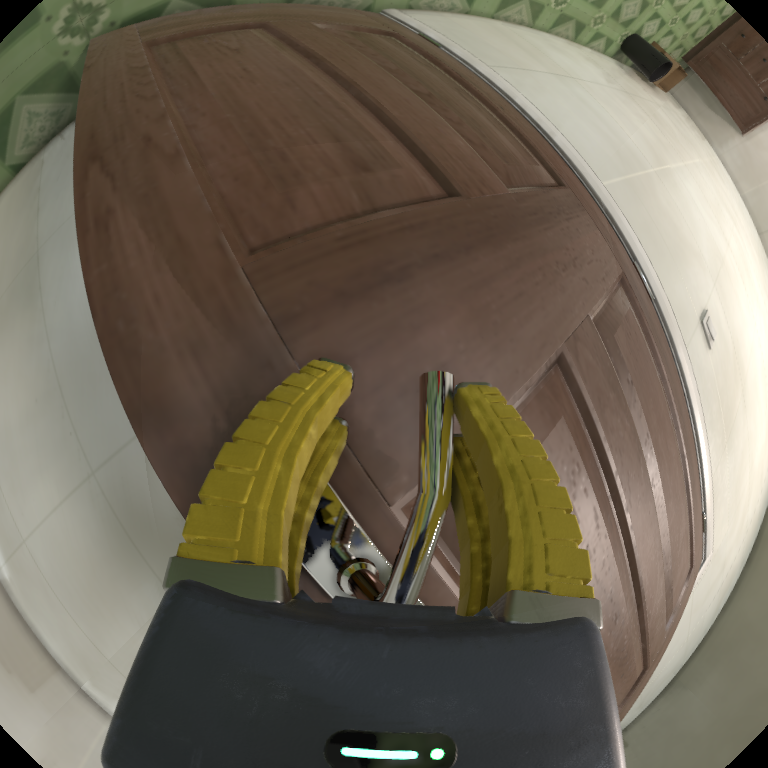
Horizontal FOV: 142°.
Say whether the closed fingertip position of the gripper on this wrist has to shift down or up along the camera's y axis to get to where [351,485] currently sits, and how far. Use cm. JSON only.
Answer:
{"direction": "down", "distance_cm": 4.4}

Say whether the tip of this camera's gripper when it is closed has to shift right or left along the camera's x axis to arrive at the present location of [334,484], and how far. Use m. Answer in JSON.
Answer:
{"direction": "left", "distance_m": 0.035}

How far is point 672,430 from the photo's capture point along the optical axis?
411 mm

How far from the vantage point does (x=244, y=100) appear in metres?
0.204

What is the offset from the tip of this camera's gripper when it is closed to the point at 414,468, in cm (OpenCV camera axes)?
(1.3, 3.8, 4.6)

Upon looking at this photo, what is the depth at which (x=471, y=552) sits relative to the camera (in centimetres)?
9.3

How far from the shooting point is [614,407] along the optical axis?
1.003ft

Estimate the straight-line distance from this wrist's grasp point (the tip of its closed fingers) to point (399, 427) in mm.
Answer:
49

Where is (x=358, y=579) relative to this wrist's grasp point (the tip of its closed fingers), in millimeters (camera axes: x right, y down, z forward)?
(-20, 88, -5)

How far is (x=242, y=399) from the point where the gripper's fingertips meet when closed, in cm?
8.7

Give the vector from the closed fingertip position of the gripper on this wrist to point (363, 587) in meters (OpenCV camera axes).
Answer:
(-0.017, 0.086, -0.014)

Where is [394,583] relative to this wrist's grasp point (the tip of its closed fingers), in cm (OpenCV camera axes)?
(-0.2, 6.8, -3.4)

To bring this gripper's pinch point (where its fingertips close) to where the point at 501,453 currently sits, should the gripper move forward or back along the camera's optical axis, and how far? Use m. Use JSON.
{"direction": "back", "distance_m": 0.050}

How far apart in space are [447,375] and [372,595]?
111 mm

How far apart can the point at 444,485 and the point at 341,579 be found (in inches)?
3.43

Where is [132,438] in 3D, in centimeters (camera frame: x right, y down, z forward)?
(-30.6, 6.6, 28.5)

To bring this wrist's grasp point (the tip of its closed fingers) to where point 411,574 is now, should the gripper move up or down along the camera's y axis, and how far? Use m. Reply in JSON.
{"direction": "down", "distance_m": 0.063}

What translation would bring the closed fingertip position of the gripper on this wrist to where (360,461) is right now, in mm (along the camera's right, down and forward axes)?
(-21, 30, 34)

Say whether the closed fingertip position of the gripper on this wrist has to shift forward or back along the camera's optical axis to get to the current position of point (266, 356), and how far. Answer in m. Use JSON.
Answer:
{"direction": "forward", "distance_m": 0.024}
